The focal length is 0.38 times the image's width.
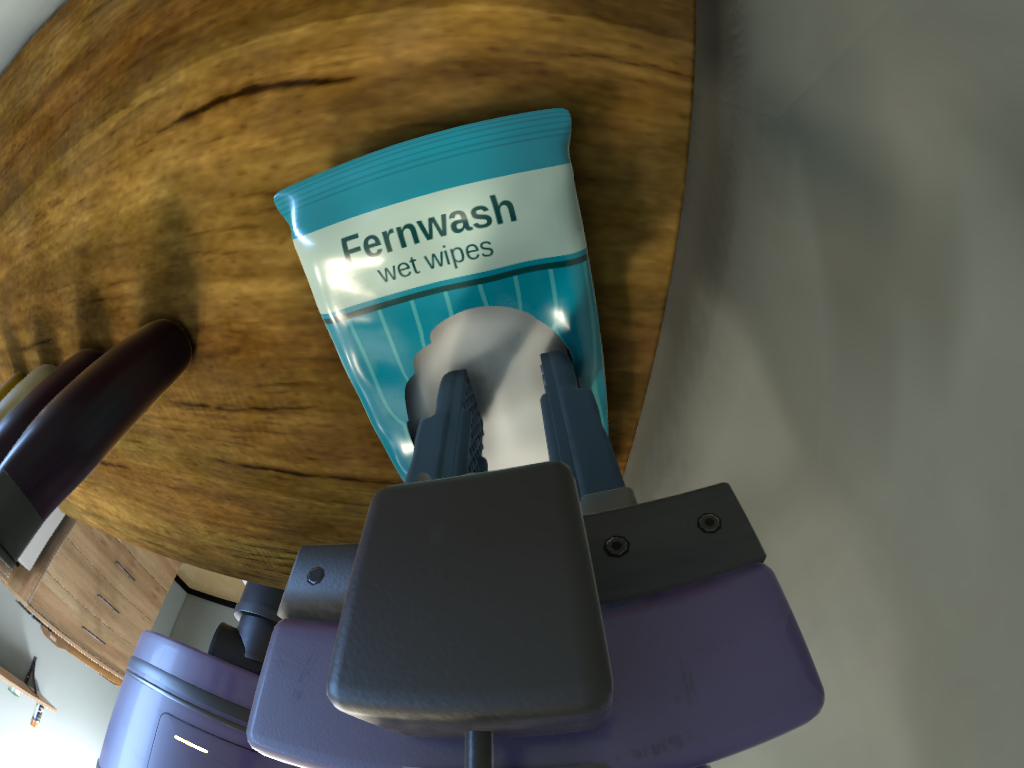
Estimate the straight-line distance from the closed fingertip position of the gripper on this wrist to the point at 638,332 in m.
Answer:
0.06

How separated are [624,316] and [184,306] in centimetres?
21.8

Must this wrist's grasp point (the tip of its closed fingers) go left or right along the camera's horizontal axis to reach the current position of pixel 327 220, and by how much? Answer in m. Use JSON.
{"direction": "left", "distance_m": 0.057}

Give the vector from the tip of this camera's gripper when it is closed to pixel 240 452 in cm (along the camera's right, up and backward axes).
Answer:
(-17.0, -4.1, -4.6)

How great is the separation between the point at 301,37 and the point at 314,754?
0.675ft

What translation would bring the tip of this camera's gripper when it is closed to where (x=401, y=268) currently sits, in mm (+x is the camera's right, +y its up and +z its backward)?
(-34, 39, 42)

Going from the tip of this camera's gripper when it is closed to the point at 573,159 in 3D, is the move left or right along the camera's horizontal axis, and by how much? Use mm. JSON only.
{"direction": "right", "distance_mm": 24}

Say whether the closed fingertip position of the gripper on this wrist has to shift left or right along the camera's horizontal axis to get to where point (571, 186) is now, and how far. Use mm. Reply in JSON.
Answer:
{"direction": "right", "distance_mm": 19}

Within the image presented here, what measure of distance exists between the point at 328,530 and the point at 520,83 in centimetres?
28.1

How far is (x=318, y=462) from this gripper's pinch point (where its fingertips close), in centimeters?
13.0

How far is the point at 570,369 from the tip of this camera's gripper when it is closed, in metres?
0.03

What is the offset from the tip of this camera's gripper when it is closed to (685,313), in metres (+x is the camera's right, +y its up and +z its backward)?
(0.095, 0.041, -0.039)

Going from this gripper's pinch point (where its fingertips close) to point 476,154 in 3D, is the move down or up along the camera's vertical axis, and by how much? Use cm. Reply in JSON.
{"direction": "up", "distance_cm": 6.9}

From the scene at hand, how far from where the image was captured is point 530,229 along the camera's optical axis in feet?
0.37

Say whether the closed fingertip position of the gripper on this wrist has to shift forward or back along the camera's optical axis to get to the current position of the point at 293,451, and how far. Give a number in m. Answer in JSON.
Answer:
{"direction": "forward", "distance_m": 0.045}

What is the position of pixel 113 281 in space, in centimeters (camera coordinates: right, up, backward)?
(-22.9, 5.9, -13.7)

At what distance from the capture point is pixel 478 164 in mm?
102

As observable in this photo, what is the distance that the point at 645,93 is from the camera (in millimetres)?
113

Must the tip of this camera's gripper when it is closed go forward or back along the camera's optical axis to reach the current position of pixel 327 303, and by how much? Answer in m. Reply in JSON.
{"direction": "back", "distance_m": 0.037}

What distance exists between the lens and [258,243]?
0.14 m
